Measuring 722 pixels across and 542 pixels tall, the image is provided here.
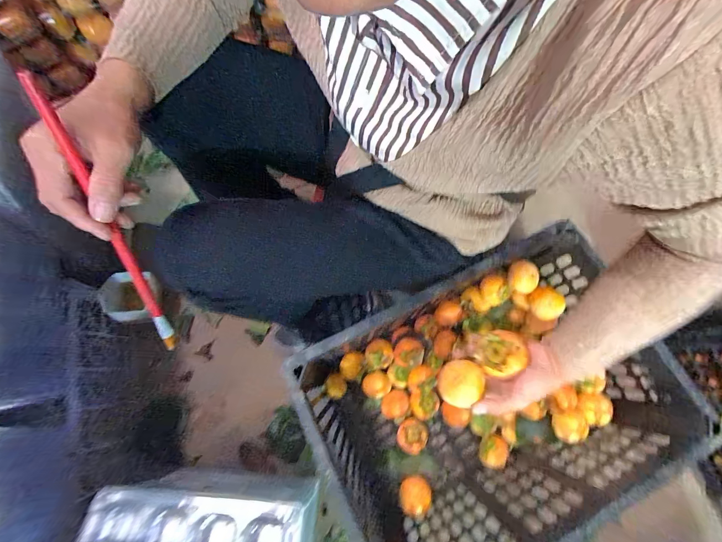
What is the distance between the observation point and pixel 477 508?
522 mm

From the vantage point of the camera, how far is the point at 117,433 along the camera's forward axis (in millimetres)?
581

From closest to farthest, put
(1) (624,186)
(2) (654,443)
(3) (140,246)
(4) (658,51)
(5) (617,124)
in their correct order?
(4) (658,51), (5) (617,124), (1) (624,186), (3) (140,246), (2) (654,443)

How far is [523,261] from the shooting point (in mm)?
580

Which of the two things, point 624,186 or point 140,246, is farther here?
point 140,246

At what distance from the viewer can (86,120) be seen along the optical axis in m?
0.242

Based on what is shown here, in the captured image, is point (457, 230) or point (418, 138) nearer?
point (418, 138)

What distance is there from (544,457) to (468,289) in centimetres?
30.9

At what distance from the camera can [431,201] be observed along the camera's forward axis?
390 millimetres

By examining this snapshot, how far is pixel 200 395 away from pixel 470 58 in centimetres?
73.5

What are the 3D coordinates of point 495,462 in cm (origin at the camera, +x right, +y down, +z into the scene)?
(24.5, 34.6, 58.9)

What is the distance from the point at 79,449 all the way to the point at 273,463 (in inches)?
12.06

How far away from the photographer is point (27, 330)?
0.483 metres

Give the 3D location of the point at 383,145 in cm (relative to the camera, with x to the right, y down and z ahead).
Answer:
(2.1, -11.5, 29.5)

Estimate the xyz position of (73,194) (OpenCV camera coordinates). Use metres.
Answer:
(-0.212, -0.057, 0.243)

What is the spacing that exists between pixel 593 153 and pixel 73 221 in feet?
1.159

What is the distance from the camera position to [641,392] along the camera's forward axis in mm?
514

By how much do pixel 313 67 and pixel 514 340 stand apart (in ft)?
1.226

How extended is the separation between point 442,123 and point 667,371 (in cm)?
52.7

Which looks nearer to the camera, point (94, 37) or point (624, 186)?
point (624, 186)

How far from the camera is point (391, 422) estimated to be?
67.3cm

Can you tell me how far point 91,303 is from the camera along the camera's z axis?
59.8cm

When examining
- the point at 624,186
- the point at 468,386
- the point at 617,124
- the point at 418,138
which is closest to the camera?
the point at 617,124
